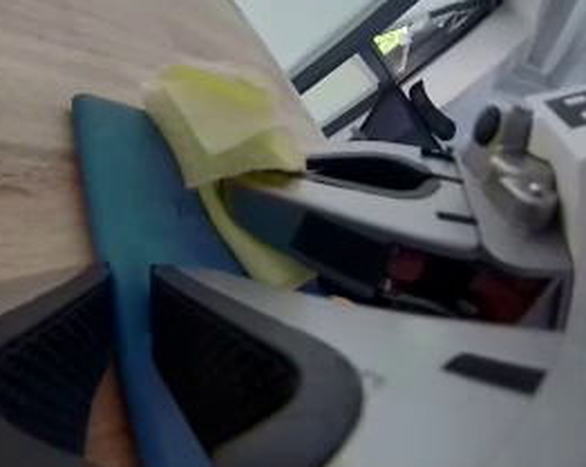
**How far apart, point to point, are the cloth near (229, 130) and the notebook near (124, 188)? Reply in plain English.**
Between the cloth near (229, 130) and the notebook near (124, 188), the distance is 48 millimetres.

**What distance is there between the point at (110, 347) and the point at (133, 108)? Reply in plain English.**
Between the point at (110, 347) and the point at (133, 108), the distance is 104 millimetres.

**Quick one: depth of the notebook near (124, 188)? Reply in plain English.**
Relative to the camera, the notebook near (124, 188) sits at a depth of 119 millimetres.

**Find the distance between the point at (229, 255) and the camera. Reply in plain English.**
The point at (229, 255) lies at roughly 162 millimetres from the camera.

